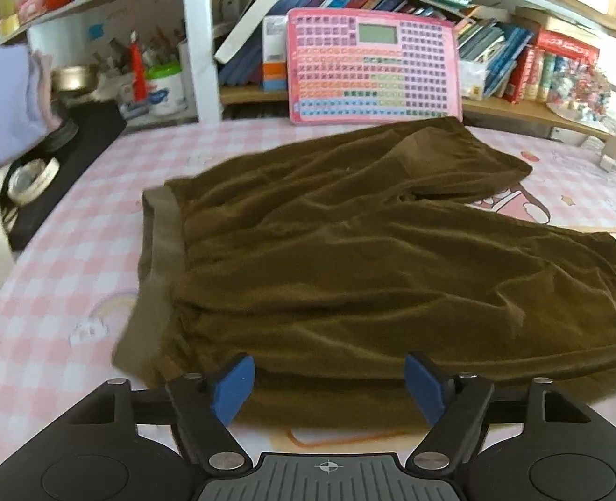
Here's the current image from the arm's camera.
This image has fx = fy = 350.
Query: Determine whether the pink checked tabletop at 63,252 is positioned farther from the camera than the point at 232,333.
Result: yes
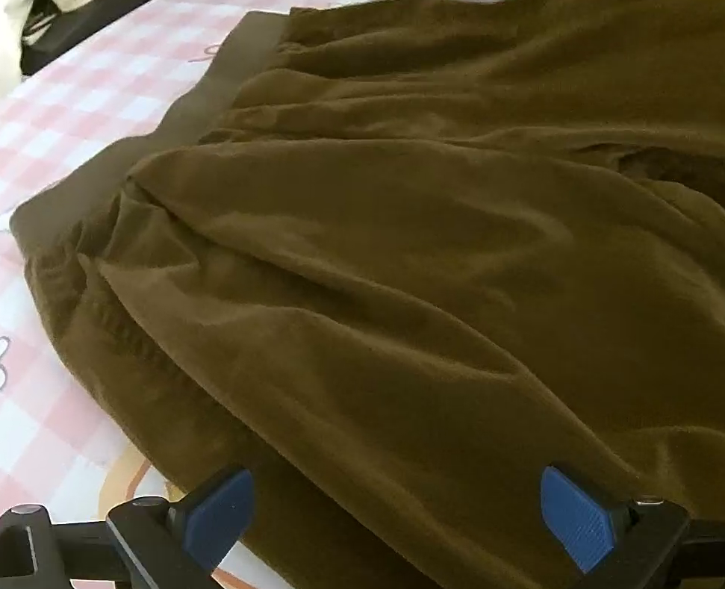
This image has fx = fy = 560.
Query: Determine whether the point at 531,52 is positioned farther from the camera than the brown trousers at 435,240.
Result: yes
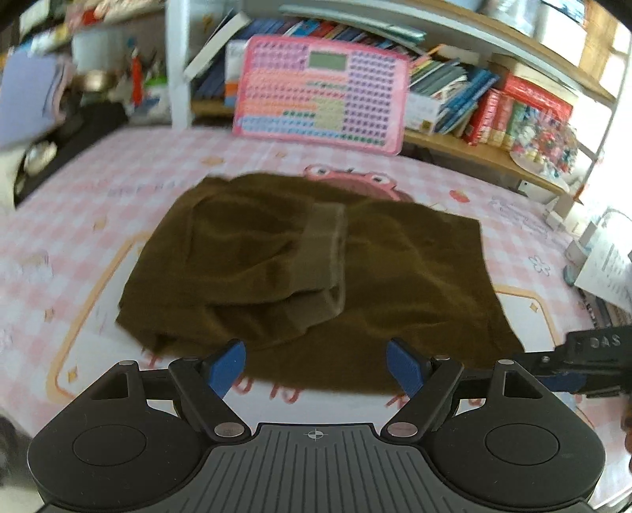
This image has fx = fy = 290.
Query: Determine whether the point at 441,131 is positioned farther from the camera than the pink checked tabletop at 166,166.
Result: yes
